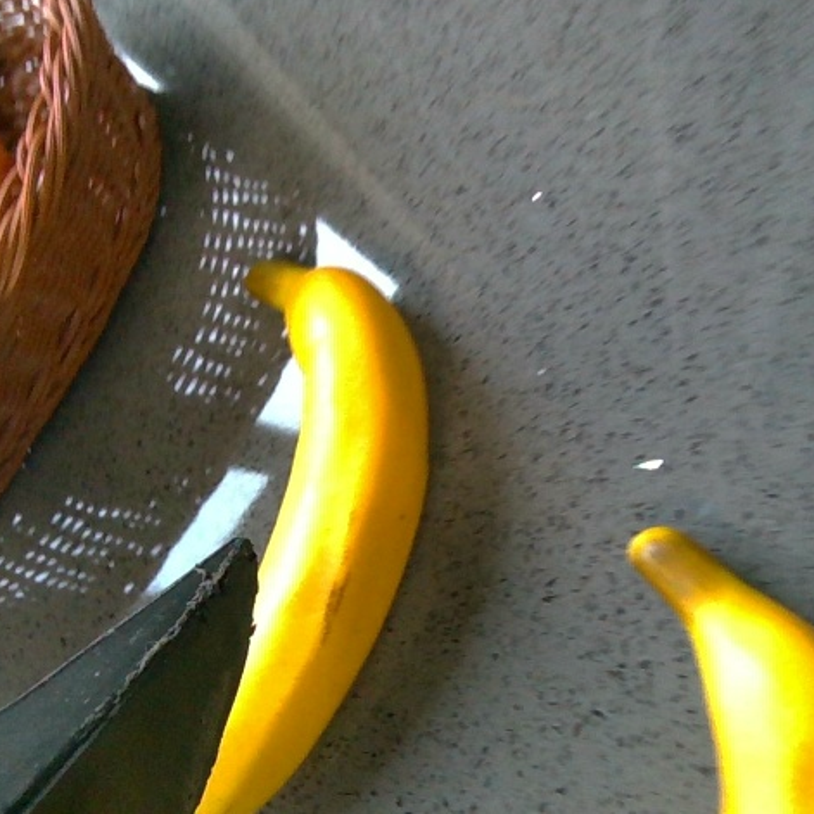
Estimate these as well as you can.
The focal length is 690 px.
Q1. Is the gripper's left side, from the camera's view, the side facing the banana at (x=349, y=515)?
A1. yes

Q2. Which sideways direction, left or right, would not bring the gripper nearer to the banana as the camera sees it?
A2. right

